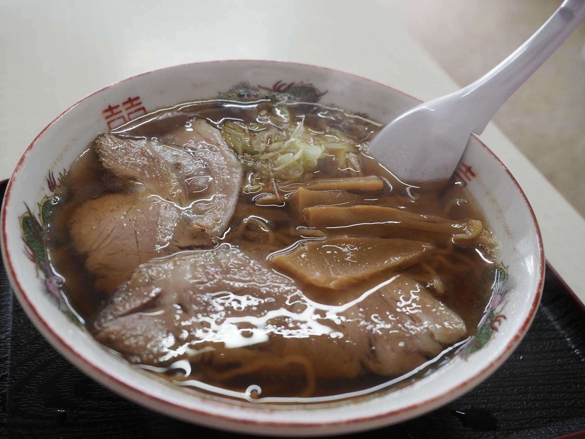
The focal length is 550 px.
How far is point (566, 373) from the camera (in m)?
0.212
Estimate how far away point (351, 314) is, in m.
0.193
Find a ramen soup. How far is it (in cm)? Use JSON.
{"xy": [268, 251], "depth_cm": 20.9}
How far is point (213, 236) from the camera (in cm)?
20.9
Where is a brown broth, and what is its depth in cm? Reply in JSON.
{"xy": [286, 233], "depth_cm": 21.9}
